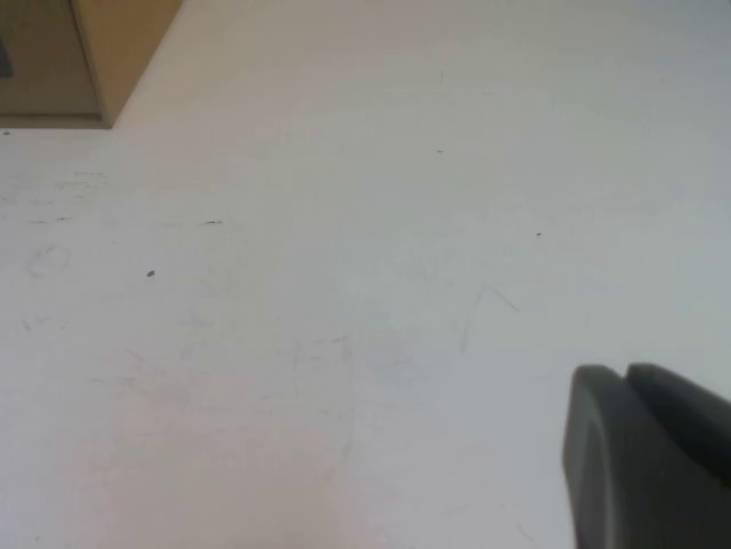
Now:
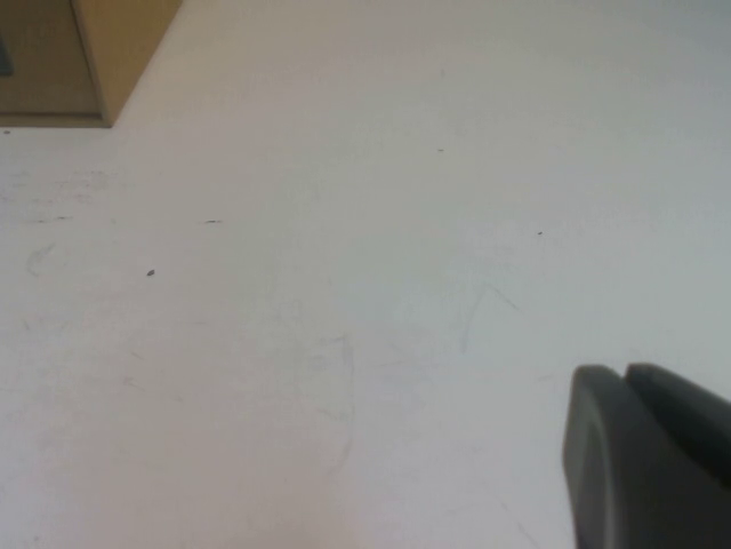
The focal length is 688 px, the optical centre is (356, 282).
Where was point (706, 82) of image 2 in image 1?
[705, 83]
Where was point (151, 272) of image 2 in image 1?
[151, 273]
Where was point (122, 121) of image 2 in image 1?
[122, 122]
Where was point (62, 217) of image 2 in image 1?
[62, 218]
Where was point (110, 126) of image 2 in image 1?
[110, 126]
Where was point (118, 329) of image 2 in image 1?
[118, 330]
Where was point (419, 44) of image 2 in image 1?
[419, 44]
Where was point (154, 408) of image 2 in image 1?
[154, 409]
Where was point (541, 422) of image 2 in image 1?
[540, 423]
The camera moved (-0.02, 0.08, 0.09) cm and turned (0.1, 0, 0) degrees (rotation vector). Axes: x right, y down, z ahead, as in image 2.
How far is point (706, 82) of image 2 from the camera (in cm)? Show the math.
Match in image 1: (705, 83)
Lens distortion: small
Corrected for the turn = (705, 83) rotated by (-0.1, 0, 0) degrees = (705, 84)
Shift in y = 84 - 82 = 2 px, too small to triangulate
Depth by eye ≈ 47.2 cm
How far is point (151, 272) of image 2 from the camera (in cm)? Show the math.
Match in image 1: (151, 273)
Lens distortion: small
Corrected for the turn = (151, 273) rotated by (-0.1, 0, 0) degrees = (151, 274)
Shift in y = 274 - 272 = 2 px, too small to triangulate
Depth by eye ≈ 33.5 cm
